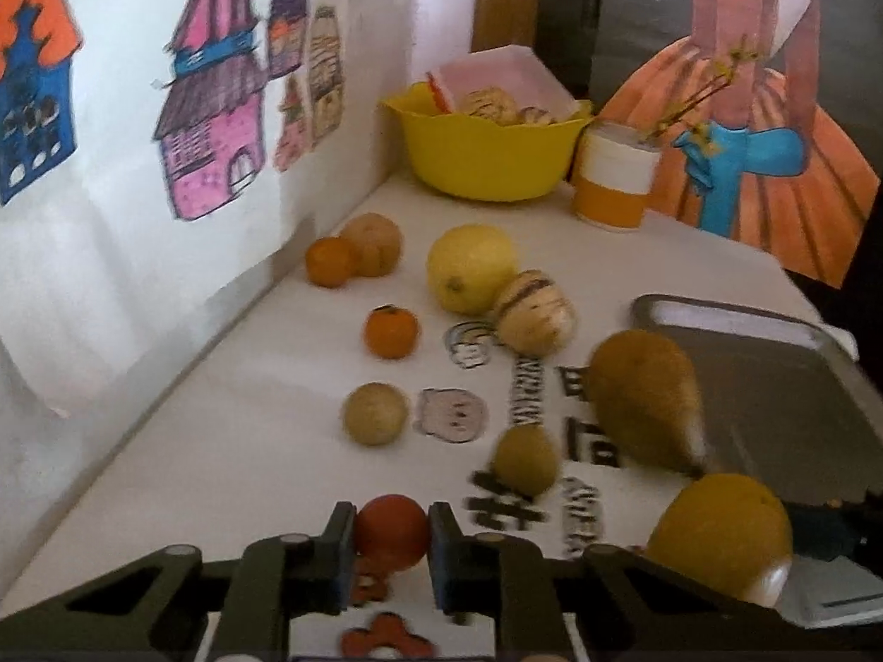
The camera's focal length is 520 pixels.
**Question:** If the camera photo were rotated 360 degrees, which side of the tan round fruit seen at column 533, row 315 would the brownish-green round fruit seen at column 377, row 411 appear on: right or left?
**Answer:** left

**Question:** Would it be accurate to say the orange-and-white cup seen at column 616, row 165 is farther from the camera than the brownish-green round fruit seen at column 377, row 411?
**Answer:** yes

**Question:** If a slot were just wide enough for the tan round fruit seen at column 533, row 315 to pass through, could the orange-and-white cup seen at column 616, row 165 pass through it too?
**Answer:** no

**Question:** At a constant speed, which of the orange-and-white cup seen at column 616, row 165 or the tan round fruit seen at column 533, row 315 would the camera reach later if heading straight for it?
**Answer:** the orange-and-white cup

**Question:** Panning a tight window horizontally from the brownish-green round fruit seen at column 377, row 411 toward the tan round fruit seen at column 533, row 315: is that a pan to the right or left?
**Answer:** right

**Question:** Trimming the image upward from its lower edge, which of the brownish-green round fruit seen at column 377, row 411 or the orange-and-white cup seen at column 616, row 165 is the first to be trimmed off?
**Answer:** the brownish-green round fruit

